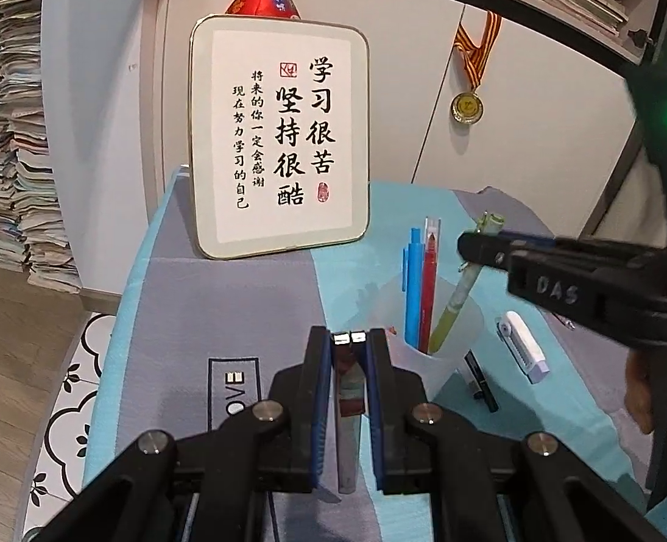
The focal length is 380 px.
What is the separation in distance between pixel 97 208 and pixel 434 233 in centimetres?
72.5

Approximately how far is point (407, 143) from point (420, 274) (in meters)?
0.532

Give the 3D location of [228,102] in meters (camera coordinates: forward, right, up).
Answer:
(0.317, -0.101, 0.157)

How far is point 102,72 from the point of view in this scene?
1.606ft

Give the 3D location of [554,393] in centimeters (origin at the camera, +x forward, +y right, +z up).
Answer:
(30.1, 21.0, -12.2)

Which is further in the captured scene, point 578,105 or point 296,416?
point 578,105

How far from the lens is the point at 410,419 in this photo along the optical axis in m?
0.079

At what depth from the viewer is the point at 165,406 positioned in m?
0.236

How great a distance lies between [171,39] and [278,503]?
686 mm

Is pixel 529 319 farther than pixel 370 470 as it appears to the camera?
Yes

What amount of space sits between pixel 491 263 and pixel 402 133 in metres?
0.561

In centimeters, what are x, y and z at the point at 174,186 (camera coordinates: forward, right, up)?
(43.8, -20.4, 10.5)

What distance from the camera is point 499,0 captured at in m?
0.516

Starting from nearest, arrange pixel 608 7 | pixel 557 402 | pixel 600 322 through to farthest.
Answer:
pixel 600 322 < pixel 557 402 < pixel 608 7

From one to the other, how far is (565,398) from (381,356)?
301 millimetres

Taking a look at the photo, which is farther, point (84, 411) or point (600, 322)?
point (84, 411)

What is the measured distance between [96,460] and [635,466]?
449mm

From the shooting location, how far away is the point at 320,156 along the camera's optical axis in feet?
1.231

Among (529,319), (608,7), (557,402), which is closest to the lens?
(557,402)

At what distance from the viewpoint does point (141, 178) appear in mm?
640

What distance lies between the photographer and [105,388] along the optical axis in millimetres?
231

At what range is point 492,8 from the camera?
52.6 centimetres

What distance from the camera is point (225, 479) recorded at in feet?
0.197
